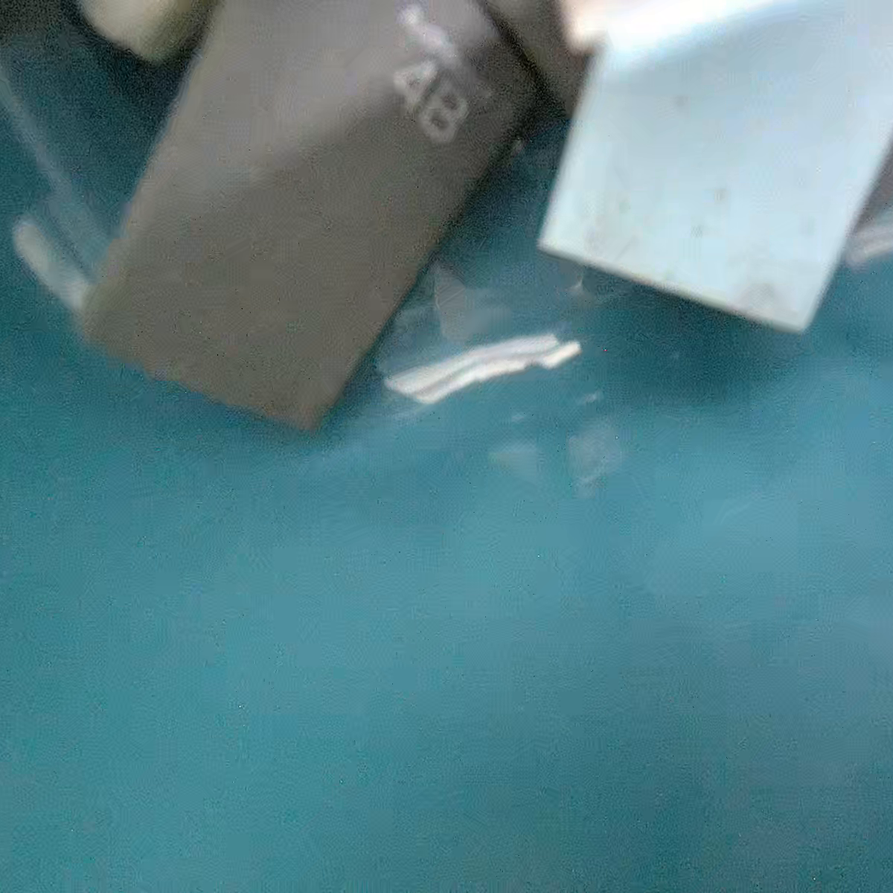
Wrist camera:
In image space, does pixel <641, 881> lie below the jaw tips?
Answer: yes
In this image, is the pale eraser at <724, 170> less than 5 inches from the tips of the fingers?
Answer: yes
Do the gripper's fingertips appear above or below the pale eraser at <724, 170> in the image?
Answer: below
